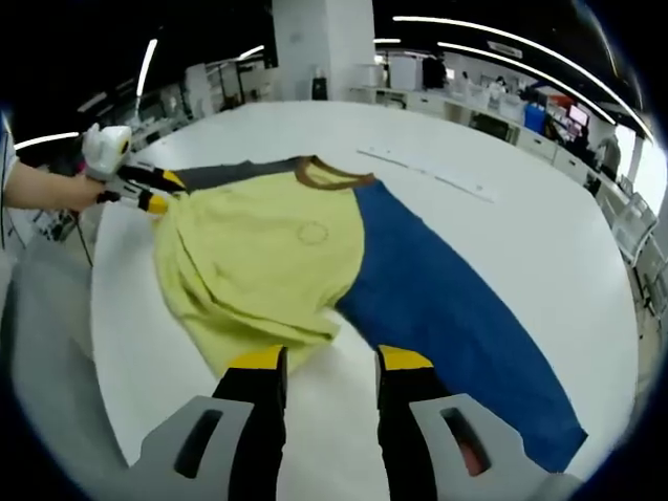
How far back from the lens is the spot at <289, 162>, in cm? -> 38.5 cm
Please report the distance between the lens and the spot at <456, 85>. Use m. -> 3.689 m
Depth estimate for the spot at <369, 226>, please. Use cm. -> 24.7 cm
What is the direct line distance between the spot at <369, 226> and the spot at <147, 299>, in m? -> 0.275 m
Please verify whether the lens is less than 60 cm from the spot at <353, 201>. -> yes
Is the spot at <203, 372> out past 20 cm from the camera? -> no
